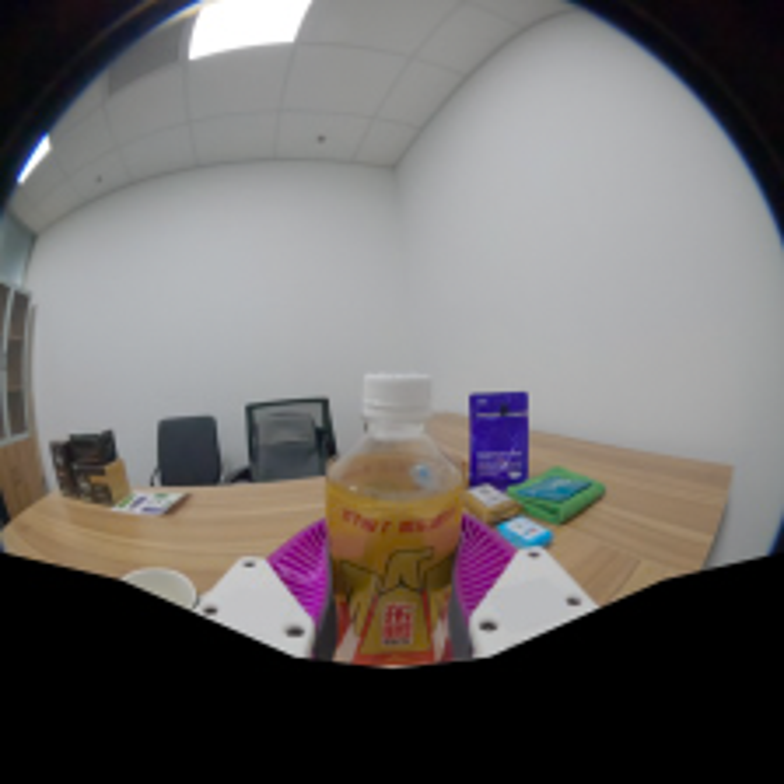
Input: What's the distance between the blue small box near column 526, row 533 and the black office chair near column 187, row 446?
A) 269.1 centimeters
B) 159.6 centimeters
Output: B
